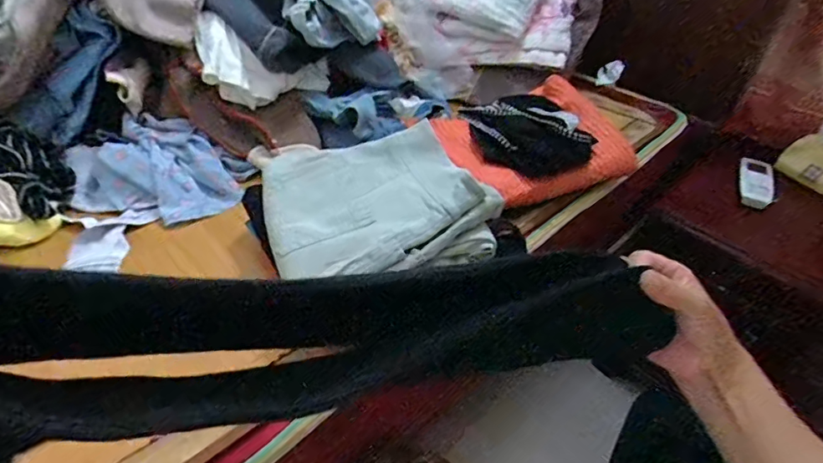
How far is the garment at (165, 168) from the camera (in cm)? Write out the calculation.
Edge pixels: (66, 159), (239, 184)
Actual span: about 26.9 cm
Apparent span = sqrt((239 - 66)^2 + (184 - 159)^2) = 175 px
Focal length: about 520 px
Distance = focal length * actual span / apparent span = 520 * 26.9 / 175 = 79.9 cm
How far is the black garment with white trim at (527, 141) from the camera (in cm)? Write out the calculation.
Edge pixels: (471, 138), (596, 138)
Actual span: about 19.8 cm
Apparent span = 596 - 471 = 125 px
Distance = focal length * actual span / apparent span = 520 * 19.8 / 125 = 82.4 cm
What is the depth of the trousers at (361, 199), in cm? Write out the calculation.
Edge pixels: (267, 237), (502, 199)
Actual span: about 28.7 cm
Apparent span = sqrt((502 - 267)^2 + (237 - 199)^2) = 238 px
Distance = focal length * actual span / apparent span = 520 * 28.7 / 238 = 62.7 cm
